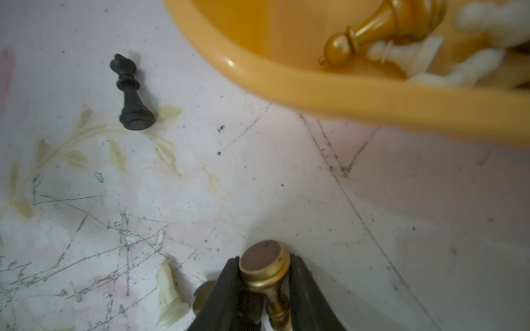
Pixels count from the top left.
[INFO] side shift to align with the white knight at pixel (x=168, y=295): Left by 5 cm
